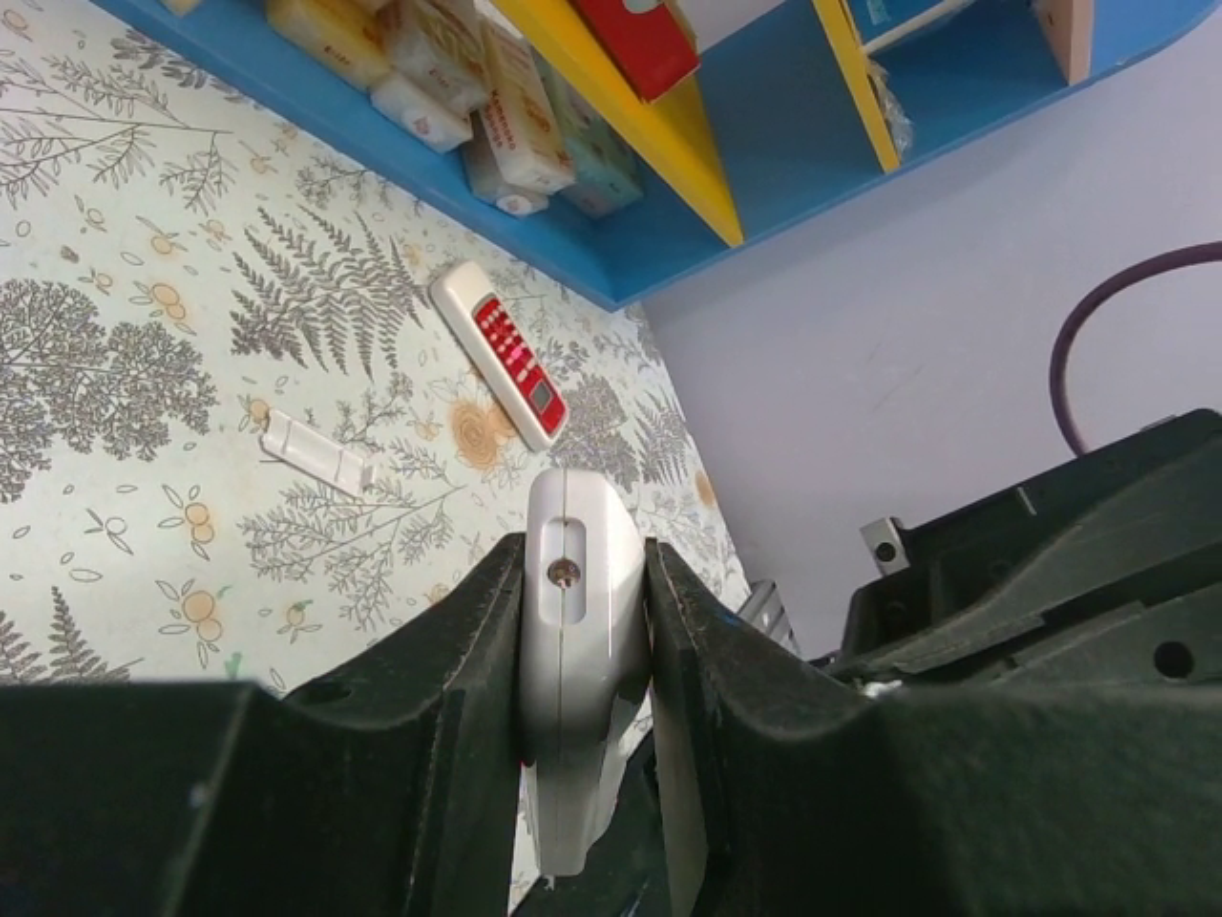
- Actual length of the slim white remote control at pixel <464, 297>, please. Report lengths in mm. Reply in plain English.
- Physically, the slim white remote control at pixel <464, 297> is about 131 mm in length.
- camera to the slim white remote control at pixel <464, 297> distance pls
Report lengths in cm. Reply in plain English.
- The slim white remote control at pixel <464, 297> lies at roughly 48.0 cm from the camera.
